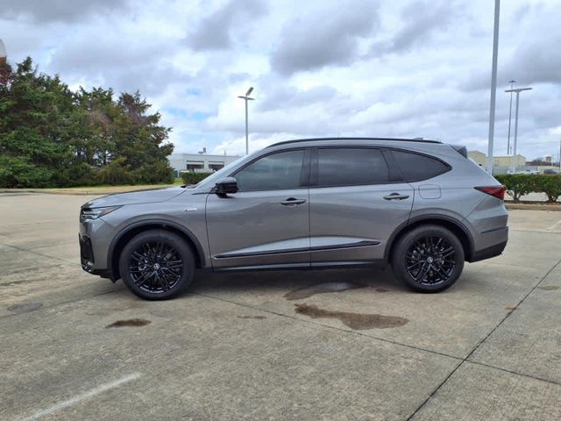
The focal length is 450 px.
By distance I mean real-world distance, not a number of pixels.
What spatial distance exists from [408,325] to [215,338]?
1.75 metres

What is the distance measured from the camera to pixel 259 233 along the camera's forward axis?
4938 mm

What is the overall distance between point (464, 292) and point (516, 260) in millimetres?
2390

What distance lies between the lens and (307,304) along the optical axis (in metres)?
4.79

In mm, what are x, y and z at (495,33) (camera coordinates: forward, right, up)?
(17156, 8147, 6687)

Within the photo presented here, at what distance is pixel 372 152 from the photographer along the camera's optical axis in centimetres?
526

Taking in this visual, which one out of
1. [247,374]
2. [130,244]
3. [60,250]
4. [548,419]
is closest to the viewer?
[548,419]

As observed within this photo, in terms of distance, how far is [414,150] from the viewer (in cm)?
531

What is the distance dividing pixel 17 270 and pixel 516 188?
15898mm

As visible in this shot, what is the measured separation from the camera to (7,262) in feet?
23.7

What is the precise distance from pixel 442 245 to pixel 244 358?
110 inches

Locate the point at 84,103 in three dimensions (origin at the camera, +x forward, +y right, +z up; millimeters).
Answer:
(45688, -19751, 10737)

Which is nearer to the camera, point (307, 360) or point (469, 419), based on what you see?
point (469, 419)

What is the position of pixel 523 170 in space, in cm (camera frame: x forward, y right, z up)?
(6819, 3660, 600)

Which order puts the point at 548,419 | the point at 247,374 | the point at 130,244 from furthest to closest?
the point at 130,244, the point at 247,374, the point at 548,419

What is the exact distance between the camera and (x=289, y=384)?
10.1 ft

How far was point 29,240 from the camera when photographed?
9.30 meters

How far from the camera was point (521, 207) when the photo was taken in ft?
51.2

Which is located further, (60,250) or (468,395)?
(60,250)

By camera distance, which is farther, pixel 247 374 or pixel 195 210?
pixel 195 210

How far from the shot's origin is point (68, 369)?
3.35m

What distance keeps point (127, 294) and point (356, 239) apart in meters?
2.73

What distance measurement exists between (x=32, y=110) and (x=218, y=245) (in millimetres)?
35763
